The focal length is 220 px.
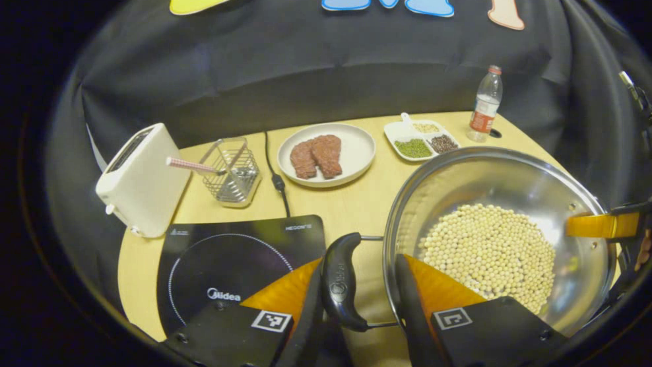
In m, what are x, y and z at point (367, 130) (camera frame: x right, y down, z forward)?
(0.105, -0.156, 0.518)

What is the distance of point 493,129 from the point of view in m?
0.444

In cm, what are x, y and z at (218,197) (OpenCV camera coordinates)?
(-21.2, 3.5, 37.3)

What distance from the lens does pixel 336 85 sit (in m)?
0.481

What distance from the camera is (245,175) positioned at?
0.388 metres

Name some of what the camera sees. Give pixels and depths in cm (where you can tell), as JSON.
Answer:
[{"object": "black glass induction cooktop", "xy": [227, 263]}, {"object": "white toaster", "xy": [138, 181]}, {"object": "shiny stainless-steel pot", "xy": [497, 191], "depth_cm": 18.8}, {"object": "clear water bottle", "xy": [486, 103]}]

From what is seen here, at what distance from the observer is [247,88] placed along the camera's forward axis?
1.524 ft

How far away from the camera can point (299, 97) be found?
50.2 cm

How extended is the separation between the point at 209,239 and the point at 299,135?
33.6 centimetres

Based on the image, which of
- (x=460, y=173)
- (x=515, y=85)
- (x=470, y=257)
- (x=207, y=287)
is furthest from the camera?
(x=515, y=85)

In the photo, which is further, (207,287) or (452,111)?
(452,111)

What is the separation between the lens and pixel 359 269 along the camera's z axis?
259 millimetres

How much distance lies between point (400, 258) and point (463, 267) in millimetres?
94

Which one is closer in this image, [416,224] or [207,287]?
[416,224]

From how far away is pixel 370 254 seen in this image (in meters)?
0.273

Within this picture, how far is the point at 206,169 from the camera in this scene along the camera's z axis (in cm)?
33.5

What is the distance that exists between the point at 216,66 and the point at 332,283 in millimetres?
569

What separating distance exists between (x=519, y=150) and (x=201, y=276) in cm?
74.6
